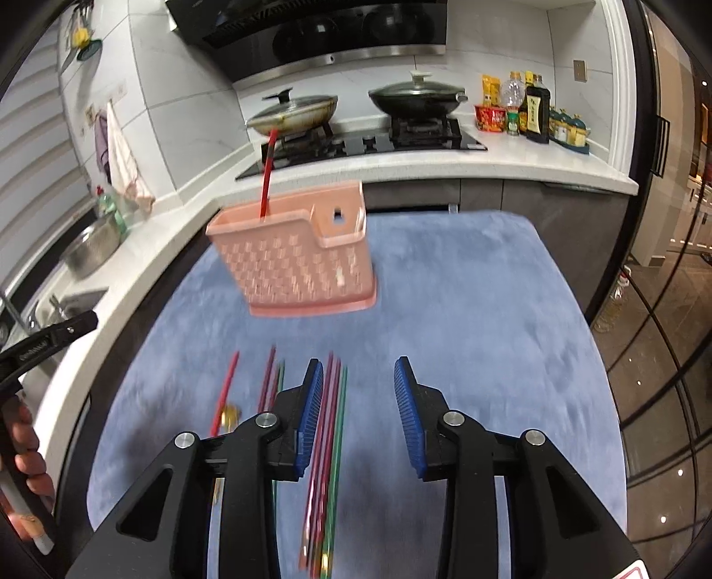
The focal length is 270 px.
From the look of it, the single red chopstick located at (224, 392) is 29 centimetres from the camera.
Seen from the camera, the pink slotted utensil holder located at (295, 262) lies at a depth of 31 centimetres.
Looking at the blue mat located at (467, 302) and the gold spoon located at (228, 416), the camera sits closer to the gold spoon.
The point at (209, 93) appears at a camera distance of 73 centimetres.
Along the camera's viewing axis, the point at (255, 306) is 37 centimetres out.
From the viewpoint of this photo, the point at (357, 221) is 31 centimetres away.
In the comparison between the point at (285, 156) and the point at (150, 268), the closer to the camera is the point at (150, 268).
The camera is separated from the point at (543, 237) by 68 centimetres.
